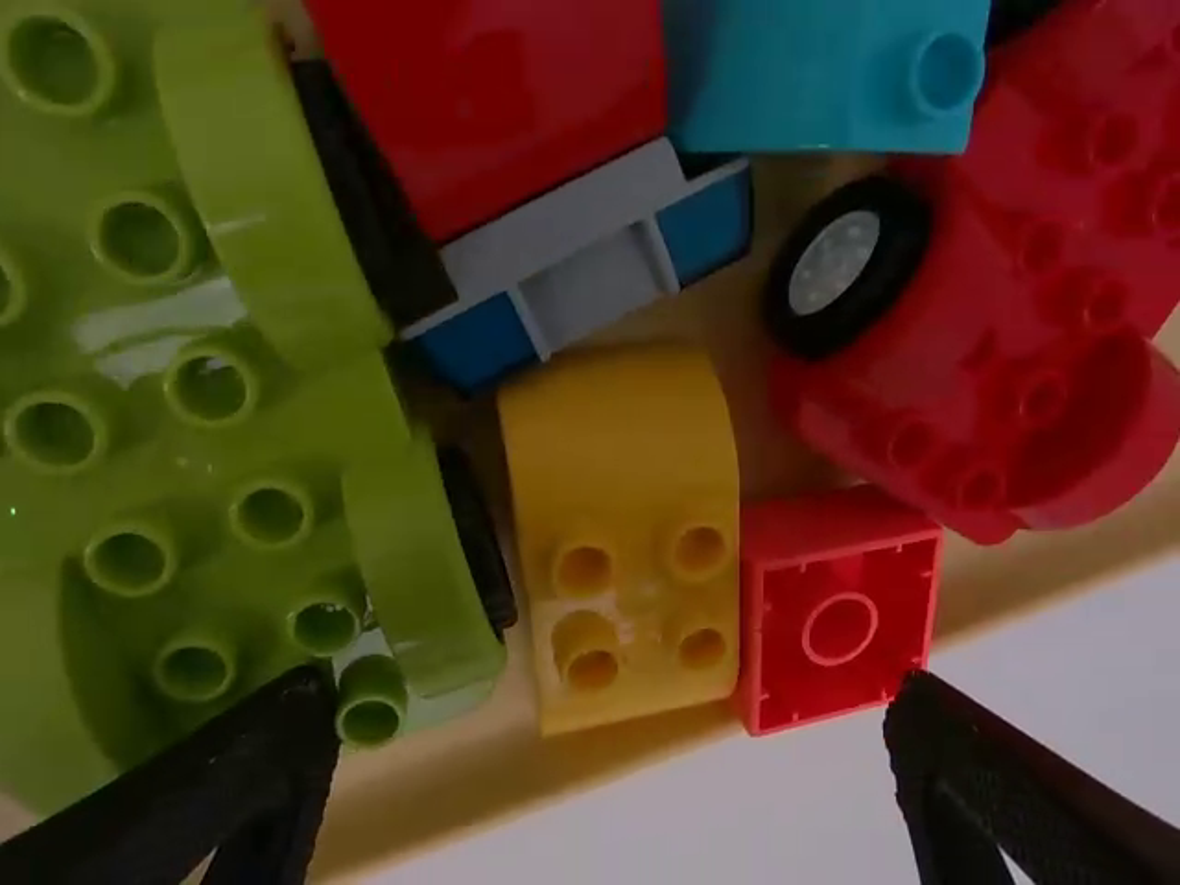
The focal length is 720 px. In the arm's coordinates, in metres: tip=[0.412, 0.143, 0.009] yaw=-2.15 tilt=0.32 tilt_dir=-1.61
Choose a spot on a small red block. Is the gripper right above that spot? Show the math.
Small red block: pixel (839, 614)
Going straight down, the gripper lands at: (589, 665)
Offset right in the image ~ 0.042 m
Offset up in the image ~ 0.000 m
Image right, in the arm's axes = (cos(yaw), sin(yaw)) = (cos(-2.15), sin(-2.15)) = (-0.547, -0.837)
Image up, in the arm's axes = (-sin(yaw), cos(yaw)) = (0.837, -0.547)
Move = offset right * image right + offset up * image up = 0.042 * (-0.547, -0.837) + 0.000 * (0.837, -0.547) = (-0.023, -0.035) m
Goal = tip + move = (0.412, 0.143) + (-0.023, -0.035) = (0.389, 0.108) m
Length of the move = sqrt((-0.023)**2 + (-0.035)**2) = 0.042 m
Lined up (within 0.02 m)? 0.042 >= 0.02, so no
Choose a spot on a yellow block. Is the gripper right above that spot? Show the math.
Yellow block: pixel (622, 535)
Going straight down, the gripper lands at: (589, 665)
Offset right in the image ~ 0.005 m
Offset up in the image ~ 0.019 m
Image right, in the arm's axes = (cos(yaw), sin(yaw)) = (cos(-2.15), sin(-2.15)) = (-0.547, -0.837)
Image up, in the arm's axes = (-sin(yaw), cos(yaw)) = (0.837, -0.547)
Move = offset right * image right + offset up * image up = 0.005 * (-0.547, -0.837) + 0.019 * (0.837, -0.547) = (0.013, -0.015) m
Goal = tip + move = (0.412, 0.143) + (0.013, -0.015) = (0.425, 0.128) m
Length of the move = sqrt(0.013**2 + (-0.015)**2) = 0.01985 m
Lined up (within 0.02 m)? 0.01985 < 0.02, so yes
